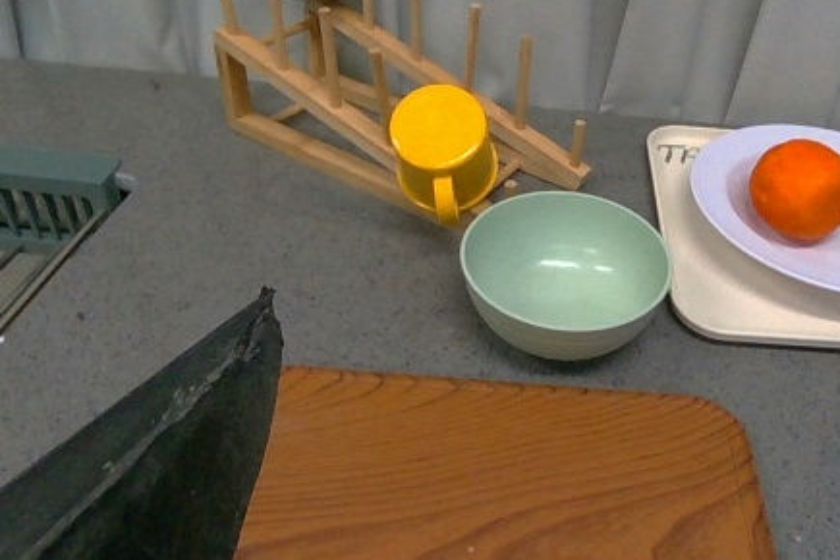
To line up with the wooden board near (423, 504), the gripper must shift left.
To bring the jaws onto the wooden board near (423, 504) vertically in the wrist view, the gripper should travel 10.6 in down.
